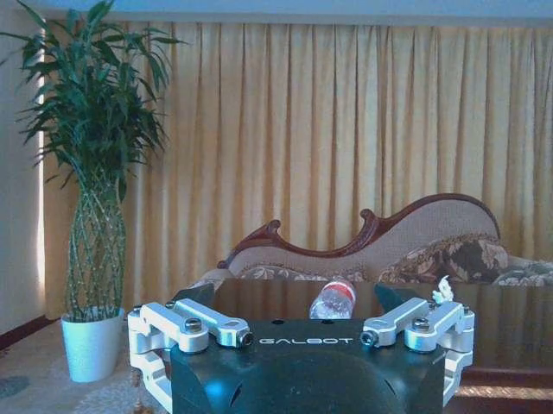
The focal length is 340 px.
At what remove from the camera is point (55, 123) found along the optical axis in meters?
1.85

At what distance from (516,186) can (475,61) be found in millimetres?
1001

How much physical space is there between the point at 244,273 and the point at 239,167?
1.03 m

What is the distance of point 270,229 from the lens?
6.651ft

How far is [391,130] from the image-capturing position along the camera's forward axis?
2.56 metres

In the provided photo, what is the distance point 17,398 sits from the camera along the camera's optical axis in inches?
66.84

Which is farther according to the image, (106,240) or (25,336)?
(25,336)

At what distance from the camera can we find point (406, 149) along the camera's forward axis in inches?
102.02

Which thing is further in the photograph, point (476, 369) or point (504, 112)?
point (504, 112)

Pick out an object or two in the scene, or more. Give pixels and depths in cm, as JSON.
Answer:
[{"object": "bottle", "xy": [333, 299], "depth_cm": 54.0}]

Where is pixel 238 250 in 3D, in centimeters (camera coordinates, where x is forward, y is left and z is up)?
(202.7, 24.0, -23.5)

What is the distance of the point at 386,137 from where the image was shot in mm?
2553

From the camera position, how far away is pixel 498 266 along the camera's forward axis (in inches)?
67.72

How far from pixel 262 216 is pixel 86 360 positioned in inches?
55.58

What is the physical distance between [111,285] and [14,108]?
1.41 meters

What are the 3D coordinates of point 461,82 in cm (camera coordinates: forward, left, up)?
(256.5, -139.3, 98.1)

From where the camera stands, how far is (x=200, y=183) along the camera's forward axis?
2579 millimetres
